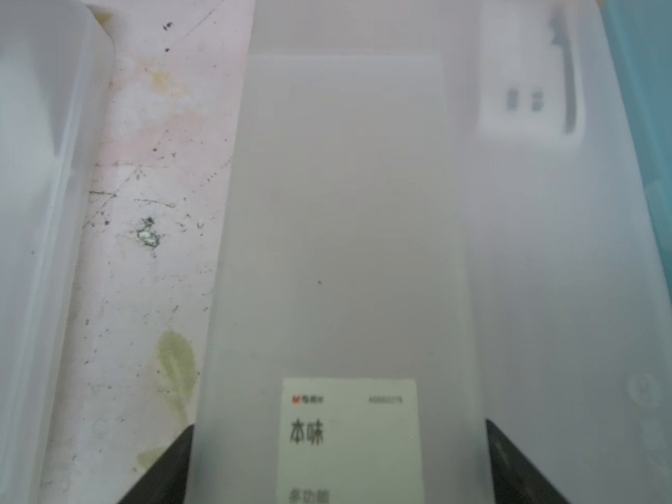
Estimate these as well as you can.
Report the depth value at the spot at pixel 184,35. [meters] Approximately 0.169 meters
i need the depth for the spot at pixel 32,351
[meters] Approximately 0.122 meters
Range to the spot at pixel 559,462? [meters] Approximately 0.124 meters
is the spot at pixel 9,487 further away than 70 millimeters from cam Yes
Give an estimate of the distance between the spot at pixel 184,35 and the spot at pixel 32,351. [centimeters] Approximately 14.3 centimeters
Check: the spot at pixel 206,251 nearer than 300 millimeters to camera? Yes
